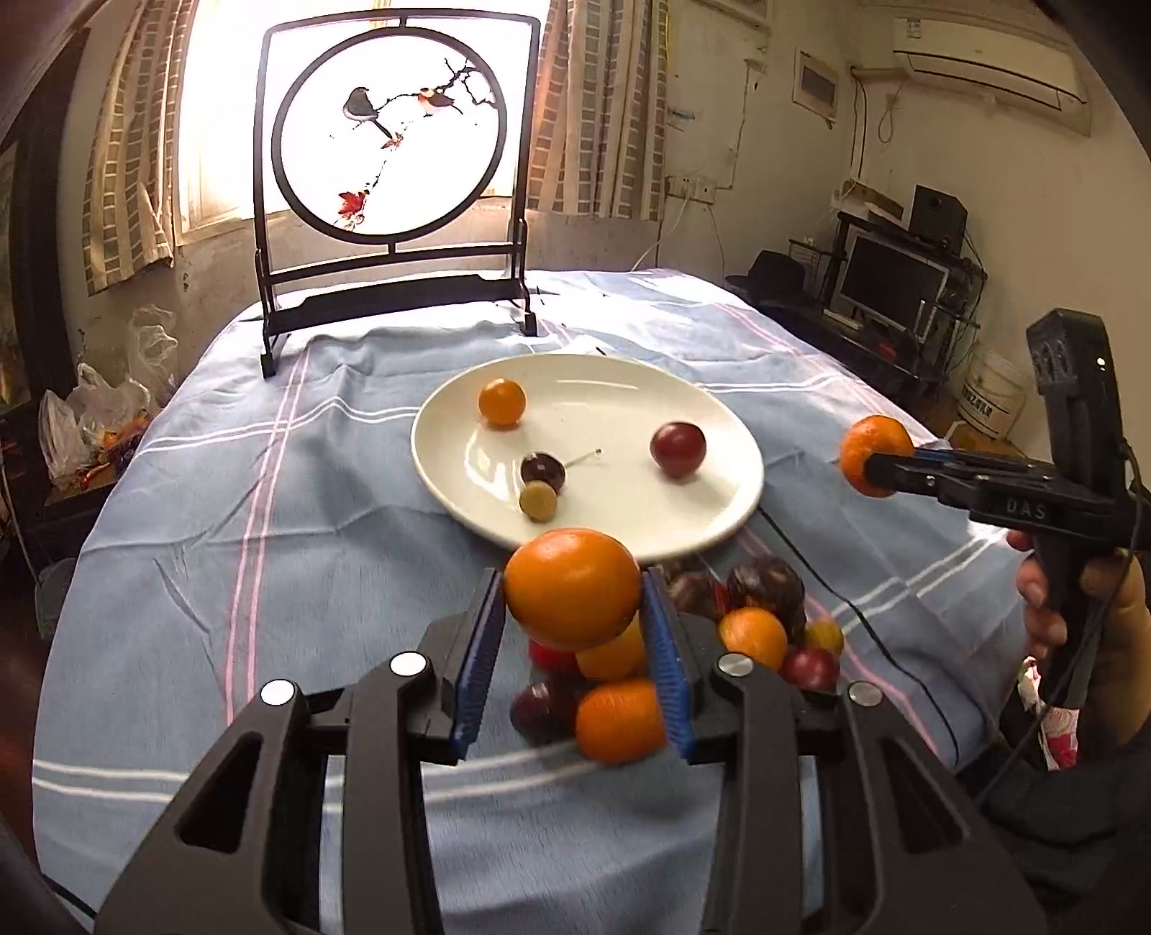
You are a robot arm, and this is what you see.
Quick one: is the red fruit at 677,446 under 6.9 centimetres wide?
A: Yes
B: No
A
From the camera's point of view, which is nearer: the red fruit at 677,446 or the small orange fruit at 617,718?
A: the small orange fruit
B: the red fruit
A
